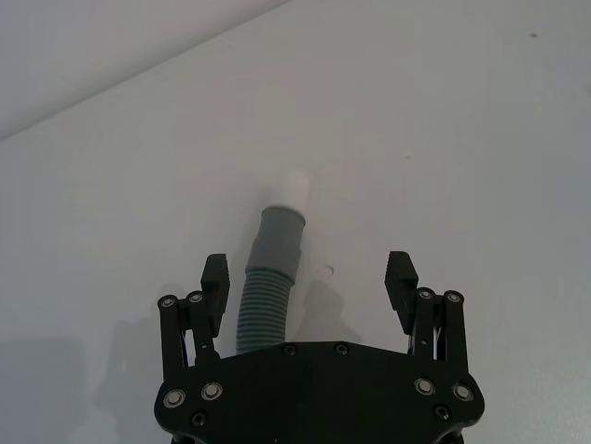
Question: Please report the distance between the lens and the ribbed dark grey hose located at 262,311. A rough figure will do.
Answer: Somewhere near 7 in.

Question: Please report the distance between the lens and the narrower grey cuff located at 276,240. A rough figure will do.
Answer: Somewhere near 7 in.

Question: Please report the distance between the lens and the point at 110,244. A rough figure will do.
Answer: Somewhere near 8 in.

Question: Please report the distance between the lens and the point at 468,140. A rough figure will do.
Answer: Somewhere near 9 in.

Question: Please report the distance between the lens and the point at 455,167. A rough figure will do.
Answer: Somewhere near 9 in.

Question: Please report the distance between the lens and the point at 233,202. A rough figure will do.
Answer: Somewhere near 9 in.

